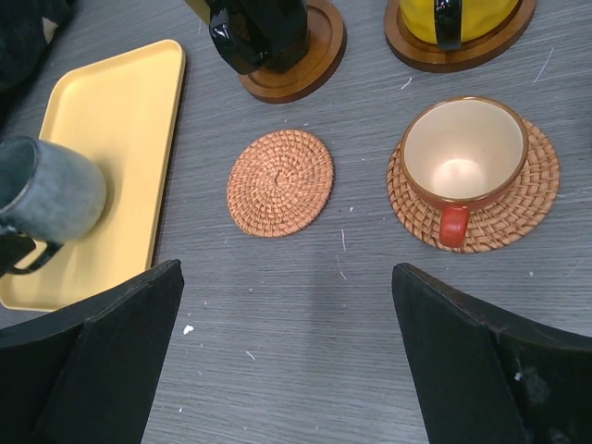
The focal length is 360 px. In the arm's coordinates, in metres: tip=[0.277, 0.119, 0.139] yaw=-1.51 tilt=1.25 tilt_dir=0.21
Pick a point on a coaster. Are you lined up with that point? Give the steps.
Coaster: pixel (280, 184)
Going straight down, the gripper lands at: (360, 306)
Error right in the image ≈ -0.058 m
Error up in the image ≈ 0.104 m
Image right, in the arm's axes = (cos(yaw), sin(yaw)) = (cos(-1.51), sin(-1.51)) = (0.061, -0.998)
Image up, in the arm's axes = (-sin(yaw), cos(yaw)) = (0.998, 0.061)
Move = error right × image right + error up × image up = -0.058 × (0.061, -0.998) + 0.104 × (0.998, 0.061) = (0.100, 0.064) m
New position = tip + move = (0.277, 0.119) + (0.100, 0.064) = (0.377, 0.183) m
Distance to move = √(0.100² + 0.064²) = 0.119 m
Lined up (within 0.02 m)? 0.119 ≥ 0.02, so no
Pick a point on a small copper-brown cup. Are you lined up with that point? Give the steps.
Small copper-brown cup: pixel (465, 145)
Going straight down, the gripper lands at: (360, 306)
Error right in the image ≈ 0.081 m
Error up in the image ≈ 0.085 m
Image right, in the arm's axes = (cos(yaw), sin(yaw)) = (cos(-1.51), sin(-1.51)) = (0.061, -0.998)
Image up, in the arm's axes = (-sin(yaw), cos(yaw)) = (0.998, 0.061)
Move = error right × image right + error up × image up = 0.081 × (0.061, -0.998) + 0.085 × (0.998, 0.061) = (0.090, -0.076) m
New position = tip + move = (0.277, 0.119) + (0.090, -0.076) = (0.367, 0.043) m
Distance to move = √(0.090² + (-0.076)²) = 0.118 m
Lined up (within 0.02 m)? 0.118 ≥ 0.02, so no
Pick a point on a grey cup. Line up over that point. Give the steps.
Grey cup: pixel (52, 189)
Going straight down, the gripper lands at: (360, 306)
Error right in the image ≈ -0.254 m
Error up in the image ≈ 0.109 m
Image right, in the arm's axes = (cos(yaw), sin(yaw)) = (cos(-1.51), sin(-1.51)) = (0.061, -0.998)
Image up, in the arm's axes = (-sin(yaw), cos(yaw)) = (0.998, 0.061)
Move = error right × image right + error up × image up = -0.254 × (0.061, -0.998) + 0.109 × (0.998, 0.061) = (0.093, 0.260) m
New position = tip + move = (0.277, 0.119) + (0.093, 0.260) = (0.370, 0.379) m
Distance to move = √(0.093² + 0.260²) = 0.276 m
Lined up before the move (within 0.02 m)? 0.276 ≥ 0.02, so no
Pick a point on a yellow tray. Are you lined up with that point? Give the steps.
Yellow tray: pixel (112, 108)
Going straight down, the gripper lands at: (360, 306)
Error right in the image ≈ -0.280 m
Error up in the image ≈ 0.247 m
Image right, in the arm's axes = (cos(yaw), sin(yaw)) = (cos(-1.51), sin(-1.51)) = (0.061, -0.998)
Image up, in the arm's axes = (-sin(yaw), cos(yaw)) = (0.998, 0.061)
Move = error right × image right + error up × image up = -0.280 × (0.061, -0.998) + 0.247 × (0.998, 0.061) = (0.229, 0.295) m
New position = tip + move = (0.277, 0.119) + (0.229, 0.295) = (0.506, 0.414) m
Distance to move = √(0.229² + 0.295²) = 0.373 m
Lined up (within 0.02 m)? 0.373 ≥ 0.02, so no
